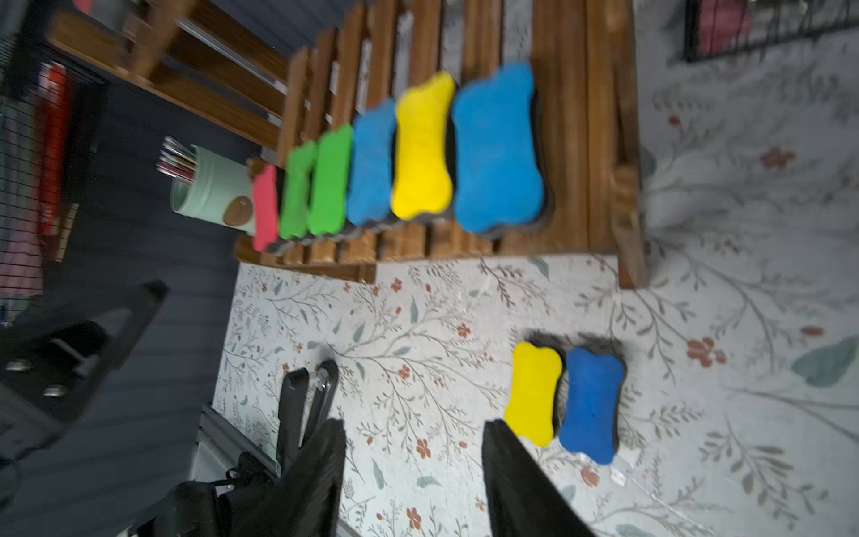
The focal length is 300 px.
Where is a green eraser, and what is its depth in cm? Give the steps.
Position in the image: (326, 219)
Edges: (325, 233), (334, 131)
Span in pixels = sqrt((334 - 325)^2 + (233 - 131)^2) = 102 px
Real span: about 7.0 cm
Depth = focal length * real span / span in pixels = 300 * 7.0 / 102 = 20.6 cm
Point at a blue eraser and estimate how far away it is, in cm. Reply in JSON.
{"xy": [597, 373], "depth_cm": 21.9}
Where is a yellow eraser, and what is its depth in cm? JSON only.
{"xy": [529, 409], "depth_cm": 24.4}
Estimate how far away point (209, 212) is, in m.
0.46
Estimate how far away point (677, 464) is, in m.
0.20
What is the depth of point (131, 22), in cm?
18.7
